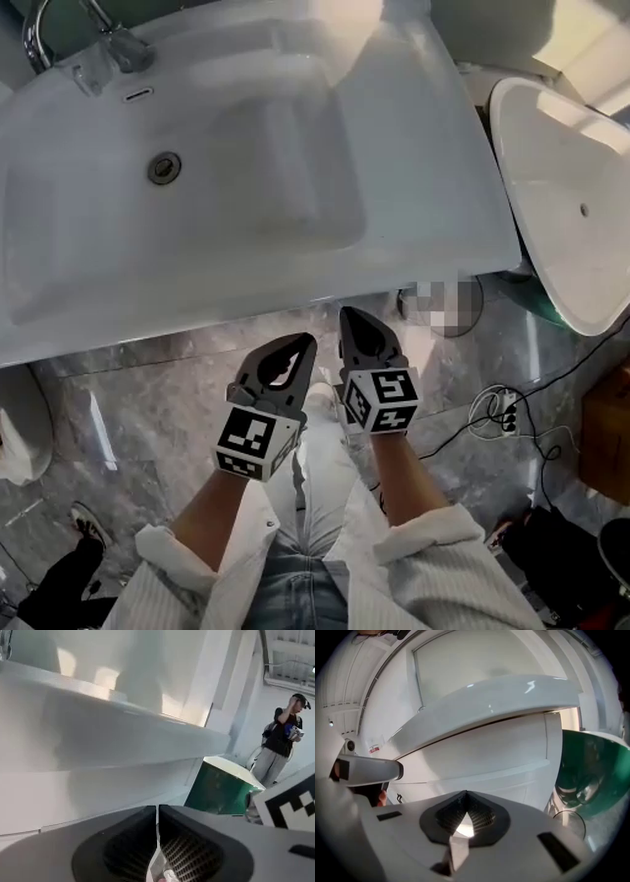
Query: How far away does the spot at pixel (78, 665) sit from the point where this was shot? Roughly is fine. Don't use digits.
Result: Fifty-three centimetres.
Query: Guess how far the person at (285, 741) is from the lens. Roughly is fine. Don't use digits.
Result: One hundred twenty-one centimetres.
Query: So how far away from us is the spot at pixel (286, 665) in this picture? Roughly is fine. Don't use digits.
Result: Two hundred twenty-three centimetres.
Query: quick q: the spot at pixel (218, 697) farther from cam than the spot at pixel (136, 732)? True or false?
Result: True.
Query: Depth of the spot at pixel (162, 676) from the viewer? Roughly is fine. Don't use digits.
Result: Ninety-one centimetres.
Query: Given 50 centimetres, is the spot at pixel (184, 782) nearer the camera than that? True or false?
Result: True.
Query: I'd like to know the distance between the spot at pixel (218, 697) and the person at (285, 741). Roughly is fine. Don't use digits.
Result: Ninety-five centimetres.
